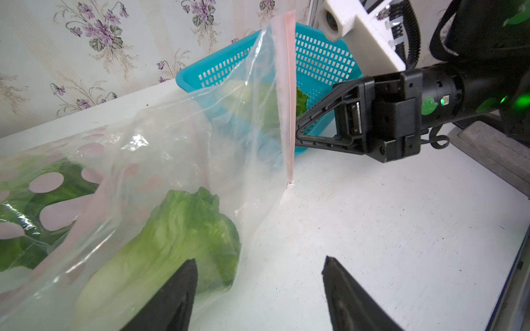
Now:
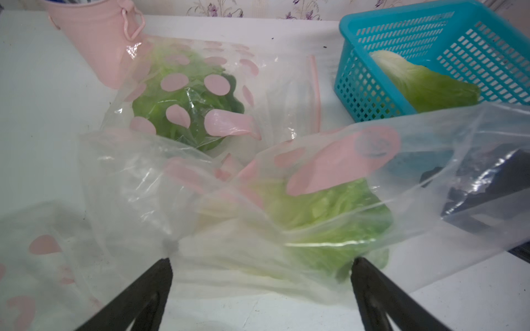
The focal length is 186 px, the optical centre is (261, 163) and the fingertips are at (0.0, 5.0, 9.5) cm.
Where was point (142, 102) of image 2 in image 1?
out of view
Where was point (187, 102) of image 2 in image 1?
[12, 215]
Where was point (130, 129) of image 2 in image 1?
out of view
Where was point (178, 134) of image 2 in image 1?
[25, 245]
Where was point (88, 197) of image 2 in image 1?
out of view
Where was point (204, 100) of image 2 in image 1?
[31, 204]
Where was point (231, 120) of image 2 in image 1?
[71, 208]
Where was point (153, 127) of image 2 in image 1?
out of view
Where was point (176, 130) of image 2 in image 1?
[21, 241]
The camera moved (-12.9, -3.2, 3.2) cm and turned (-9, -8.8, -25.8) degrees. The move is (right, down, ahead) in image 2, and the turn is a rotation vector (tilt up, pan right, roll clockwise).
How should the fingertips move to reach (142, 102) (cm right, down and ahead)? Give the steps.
Same point in image 1: out of view, so can't triangulate
Estimated depth: about 17.4 cm
Right of the camera: about -11.2 cm
Down from the camera: about -5.3 cm
From the fingertips = (right, down, depth) - fingertips = (-11.2, -5.3, 17.4) - (0.0, 5.0, 9.5) = (-11.2, -10.3, 7.9) cm
Is that point where the fingertips would close? no
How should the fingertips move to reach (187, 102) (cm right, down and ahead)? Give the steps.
Same point in image 1: (12, 215)
Lens distortion: small
Corrected for the turn = (12, 215) rotated by (9, 8.8, 25.8) degrees = (83, 90)
Shift in x = 83 - 187 = -104 px
Pixels from centre = 83 - 261 = -178 px
Depth = (focal length * move right - pixels from centre * move ahead) / shift = (186 * (-12.9) - (-178) * 3.2) / (-104) = (-2399.4 - (-569.6)) / (-104) = -1829.8 / (-104) = 17.6 cm
Right of the camera: about -7.1 cm
Down from the camera: about -5.3 cm
From the fingertips = (right, down, depth) - fingertips = (-7.1, -5.3, 17.6) - (0.0, 5.0, 9.5) = (-7.1, -10.3, 8.1) cm
Is that point where the fingertips would close? no
